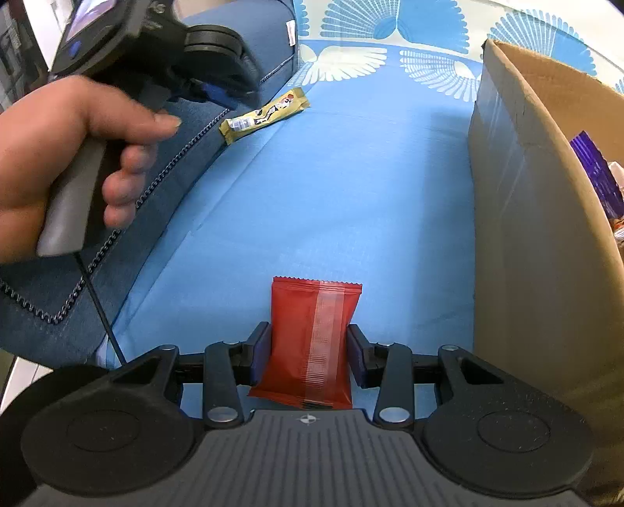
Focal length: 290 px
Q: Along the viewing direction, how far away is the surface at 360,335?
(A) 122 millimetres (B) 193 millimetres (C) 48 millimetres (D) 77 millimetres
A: A
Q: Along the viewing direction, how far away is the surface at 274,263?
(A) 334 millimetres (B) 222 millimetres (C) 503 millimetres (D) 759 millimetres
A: B
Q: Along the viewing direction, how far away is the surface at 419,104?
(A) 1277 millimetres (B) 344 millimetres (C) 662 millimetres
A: B
